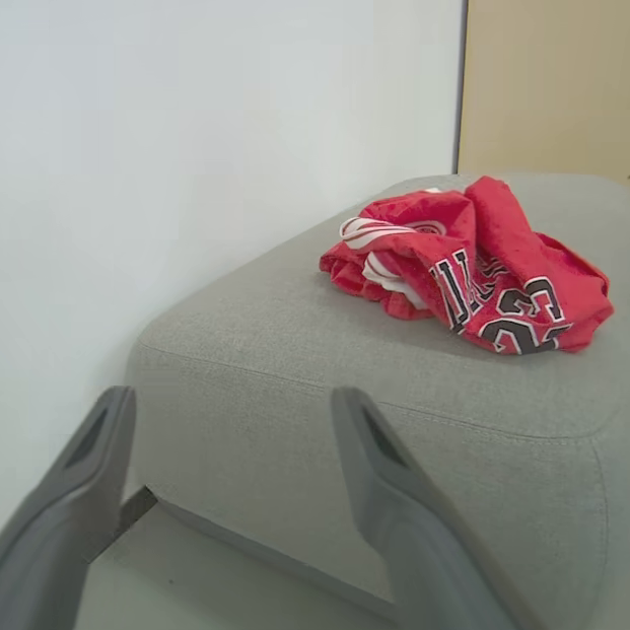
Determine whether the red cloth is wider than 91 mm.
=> yes
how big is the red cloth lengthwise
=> 242 mm
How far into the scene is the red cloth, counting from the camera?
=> 426 mm
